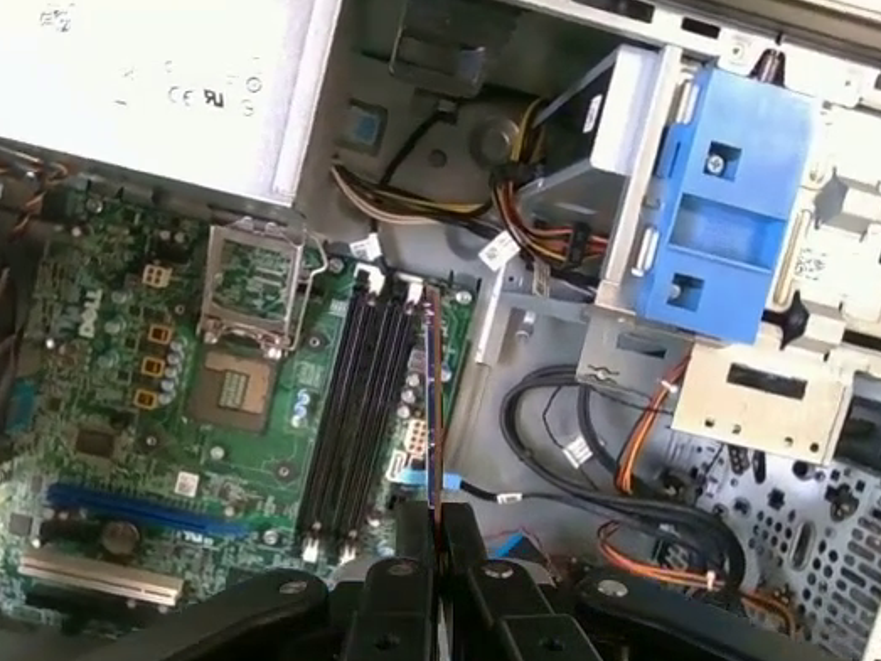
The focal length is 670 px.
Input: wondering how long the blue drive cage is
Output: 3.2 inches
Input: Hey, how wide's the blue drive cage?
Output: 1.7 inches
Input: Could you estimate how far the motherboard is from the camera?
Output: 14.5 inches
